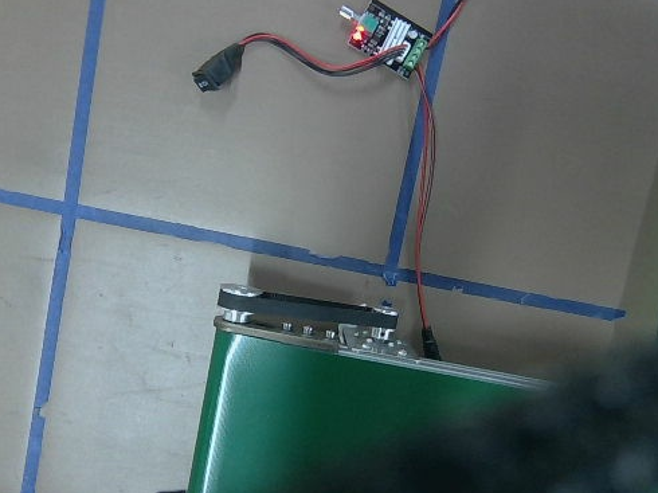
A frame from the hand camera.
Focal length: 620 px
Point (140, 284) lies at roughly forty-six centimetres from the camera.
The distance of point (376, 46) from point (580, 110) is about sixteen centimetres.
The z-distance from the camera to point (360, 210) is forty-six centimetres.
